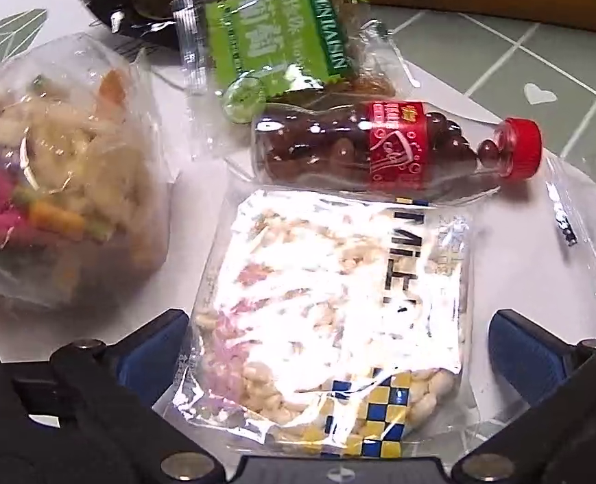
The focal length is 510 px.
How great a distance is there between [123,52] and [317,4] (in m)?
0.103

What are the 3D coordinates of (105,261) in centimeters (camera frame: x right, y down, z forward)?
(-5.9, 0.7, 15.0)

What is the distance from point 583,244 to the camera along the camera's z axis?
16.5cm

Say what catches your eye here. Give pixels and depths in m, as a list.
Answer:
- puffed-grain bag (337, 307): 0.137 m

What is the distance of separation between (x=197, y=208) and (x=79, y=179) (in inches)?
2.21

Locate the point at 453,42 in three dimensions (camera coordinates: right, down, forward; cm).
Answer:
(7.1, -9.1, 21.6)

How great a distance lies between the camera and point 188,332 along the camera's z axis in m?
0.137

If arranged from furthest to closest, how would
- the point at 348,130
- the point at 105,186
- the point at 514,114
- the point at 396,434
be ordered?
the point at 514,114 > the point at 348,130 > the point at 105,186 > the point at 396,434

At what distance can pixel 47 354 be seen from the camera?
0.530 feet

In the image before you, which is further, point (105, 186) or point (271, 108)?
point (271, 108)

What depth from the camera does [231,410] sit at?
12.7 cm

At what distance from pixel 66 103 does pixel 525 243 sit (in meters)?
0.159

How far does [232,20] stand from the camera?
188 mm

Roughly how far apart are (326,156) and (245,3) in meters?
0.076

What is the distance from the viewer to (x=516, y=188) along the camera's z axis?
0.178 m

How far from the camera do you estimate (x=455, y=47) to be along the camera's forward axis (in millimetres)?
214

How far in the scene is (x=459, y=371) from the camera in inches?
5.03

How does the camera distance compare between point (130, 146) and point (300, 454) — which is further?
point (130, 146)
